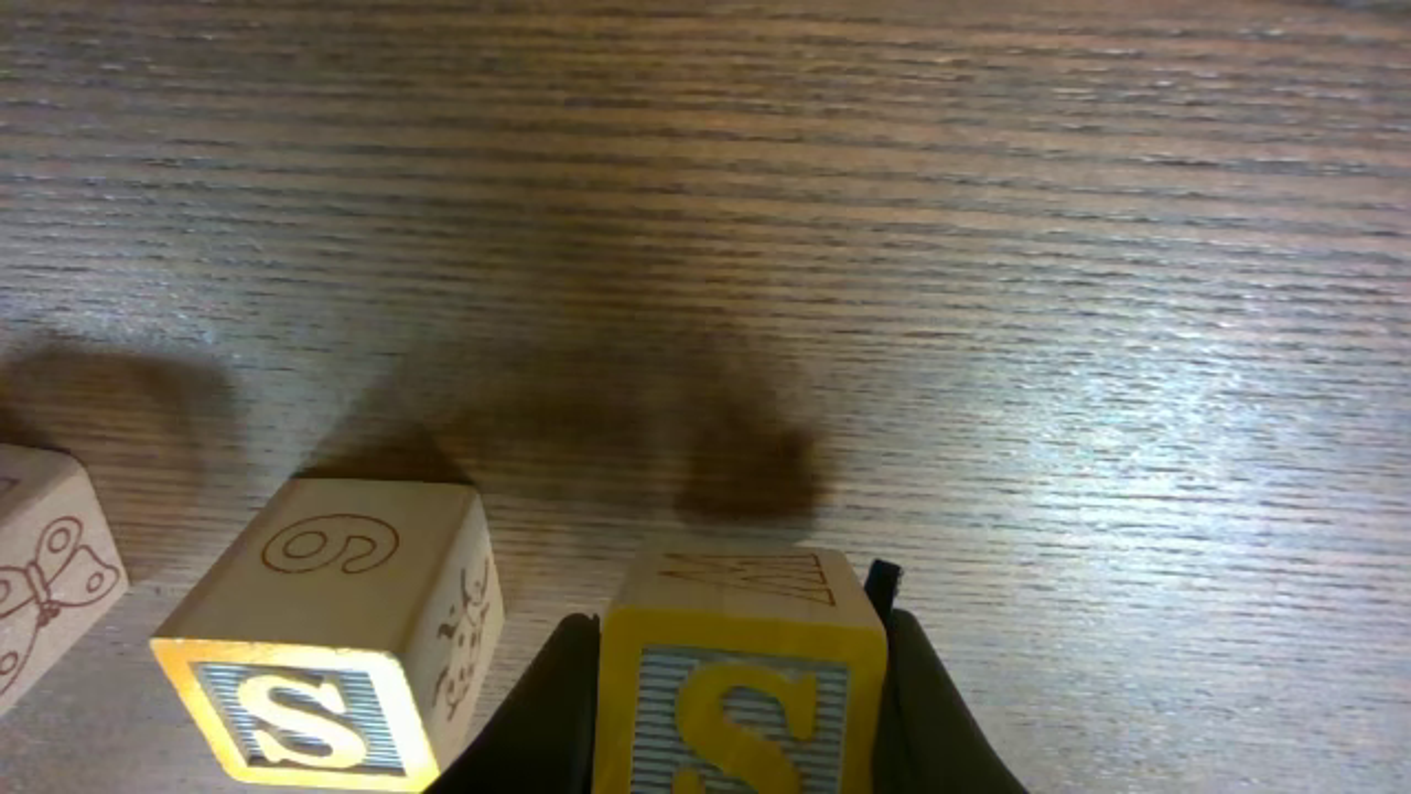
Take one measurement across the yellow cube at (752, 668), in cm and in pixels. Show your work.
Actual span ≈ 2.9 cm
Opposite edges: (600, 668), (885, 668)
Span in the image = 885 − 600 = 285 px
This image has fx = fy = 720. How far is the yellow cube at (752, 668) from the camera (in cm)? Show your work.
Depth = focal length × actual span / span in the image = 720 × 2.9 / 285 = 7.3 cm
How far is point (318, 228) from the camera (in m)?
0.09
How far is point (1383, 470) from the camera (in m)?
0.10
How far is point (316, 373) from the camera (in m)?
0.10
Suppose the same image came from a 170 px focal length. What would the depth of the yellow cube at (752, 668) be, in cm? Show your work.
Depth = focal length × actual span / span in the image = 170 × 2.9 / 285 = 1.7 cm
